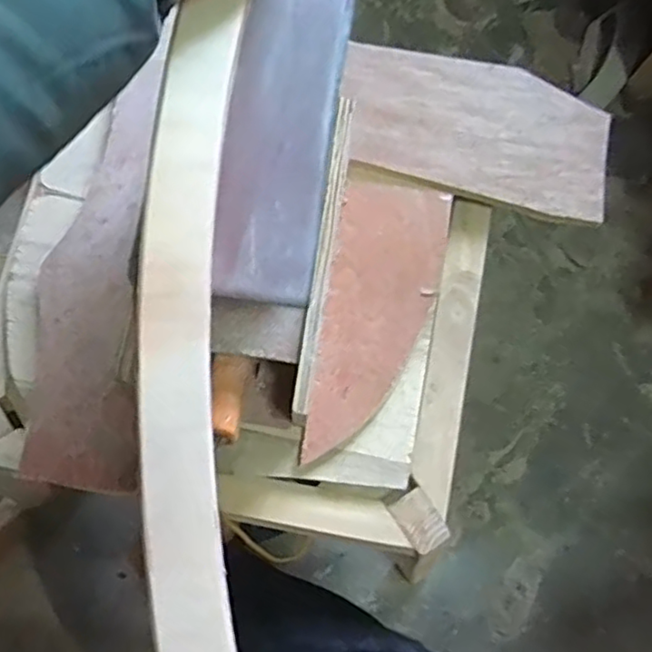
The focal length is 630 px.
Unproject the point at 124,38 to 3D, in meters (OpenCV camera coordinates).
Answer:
(-0.094, -0.134, 0.293)

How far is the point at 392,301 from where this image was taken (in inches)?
22.17

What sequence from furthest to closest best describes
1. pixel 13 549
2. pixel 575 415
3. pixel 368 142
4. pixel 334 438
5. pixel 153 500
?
pixel 575 415
pixel 13 549
pixel 368 142
pixel 334 438
pixel 153 500

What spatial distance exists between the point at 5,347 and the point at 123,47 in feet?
1.179

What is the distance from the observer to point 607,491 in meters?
0.915

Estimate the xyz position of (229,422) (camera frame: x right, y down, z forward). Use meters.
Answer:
(-0.070, 0.070, 0.456)

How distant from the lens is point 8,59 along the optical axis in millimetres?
246

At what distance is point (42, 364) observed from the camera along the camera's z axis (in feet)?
1.791

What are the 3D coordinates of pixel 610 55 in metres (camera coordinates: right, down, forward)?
(0.481, -0.456, 1.059)

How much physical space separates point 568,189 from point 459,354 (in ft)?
0.622

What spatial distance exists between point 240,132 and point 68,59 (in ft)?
0.449

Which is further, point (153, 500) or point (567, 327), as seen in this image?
point (567, 327)

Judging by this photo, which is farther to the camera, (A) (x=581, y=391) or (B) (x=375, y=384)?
(A) (x=581, y=391)

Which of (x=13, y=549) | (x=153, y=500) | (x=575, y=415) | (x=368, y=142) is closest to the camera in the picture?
(x=153, y=500)

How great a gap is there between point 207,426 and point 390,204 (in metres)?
0.320

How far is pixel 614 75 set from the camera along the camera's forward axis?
40.97 inches

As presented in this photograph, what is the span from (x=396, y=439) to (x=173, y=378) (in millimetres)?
266

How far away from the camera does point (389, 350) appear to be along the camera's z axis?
1.812 feet

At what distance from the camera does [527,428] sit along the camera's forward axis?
95.1cm

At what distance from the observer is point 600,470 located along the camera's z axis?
92.4 cm

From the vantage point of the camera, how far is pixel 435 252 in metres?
0.576

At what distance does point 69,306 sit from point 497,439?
2.146 feet

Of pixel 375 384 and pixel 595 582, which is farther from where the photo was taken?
pixel 595 582
